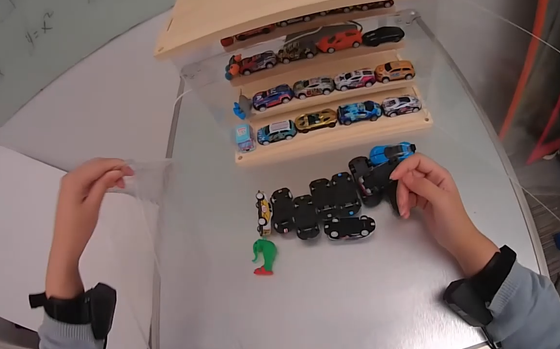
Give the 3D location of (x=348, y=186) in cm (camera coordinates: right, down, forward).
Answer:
(9.4, 1.6, 40.4)

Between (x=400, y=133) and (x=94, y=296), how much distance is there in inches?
18.72

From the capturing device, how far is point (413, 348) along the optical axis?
29.2 cm

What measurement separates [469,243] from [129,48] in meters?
0.812

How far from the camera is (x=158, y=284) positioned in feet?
1.411

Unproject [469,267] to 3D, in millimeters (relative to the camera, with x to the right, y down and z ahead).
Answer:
(220, 106, 282)

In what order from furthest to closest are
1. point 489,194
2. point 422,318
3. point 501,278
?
point 489,194 > point 422,318 > point 501,278

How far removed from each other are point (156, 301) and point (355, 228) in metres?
0.329

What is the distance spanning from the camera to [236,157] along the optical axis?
49.0 cm

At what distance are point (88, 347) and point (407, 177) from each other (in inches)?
16.64

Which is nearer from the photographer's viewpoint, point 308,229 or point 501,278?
point 501,278

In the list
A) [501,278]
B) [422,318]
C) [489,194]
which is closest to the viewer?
[501,278]

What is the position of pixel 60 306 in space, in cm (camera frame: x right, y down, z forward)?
(-24.4, 14.5, 24.0)

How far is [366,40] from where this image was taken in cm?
42.9

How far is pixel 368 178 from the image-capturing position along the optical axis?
377 millimetres

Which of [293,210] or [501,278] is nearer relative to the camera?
[501,278]

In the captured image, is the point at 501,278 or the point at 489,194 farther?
the point at 489,194

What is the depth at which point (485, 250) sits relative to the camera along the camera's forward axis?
276mm

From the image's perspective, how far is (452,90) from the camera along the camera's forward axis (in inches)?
17.60

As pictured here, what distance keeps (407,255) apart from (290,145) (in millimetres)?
243

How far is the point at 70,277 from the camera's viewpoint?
249 mm

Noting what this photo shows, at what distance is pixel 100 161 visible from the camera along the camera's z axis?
284 millimetres

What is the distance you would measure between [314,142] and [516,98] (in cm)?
88.5
